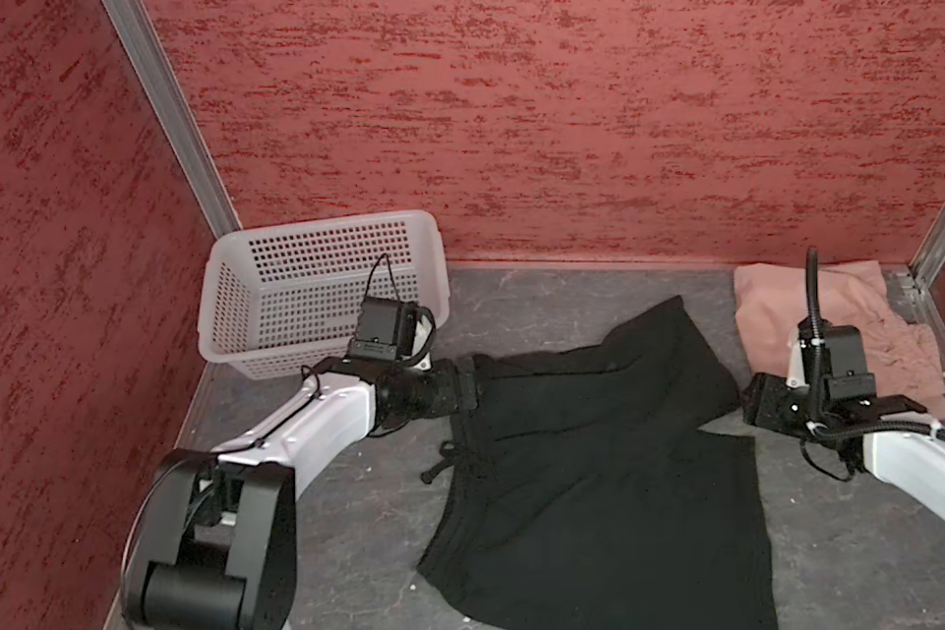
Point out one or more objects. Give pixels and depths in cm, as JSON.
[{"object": "black shorts", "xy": [599, 486], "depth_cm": 94.5}, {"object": "white plastic basket", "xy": [278, 297], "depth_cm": 118.4}]
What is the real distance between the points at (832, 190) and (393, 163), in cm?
70.2
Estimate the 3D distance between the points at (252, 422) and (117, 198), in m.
0.35
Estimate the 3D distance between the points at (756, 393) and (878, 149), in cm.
48.4
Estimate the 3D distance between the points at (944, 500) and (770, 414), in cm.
29.4
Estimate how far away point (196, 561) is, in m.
0.49
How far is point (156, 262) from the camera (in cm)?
100.3
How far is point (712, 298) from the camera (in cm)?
120.1
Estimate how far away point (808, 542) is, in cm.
92.8
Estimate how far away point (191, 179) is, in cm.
109.3
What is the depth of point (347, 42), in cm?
94.8
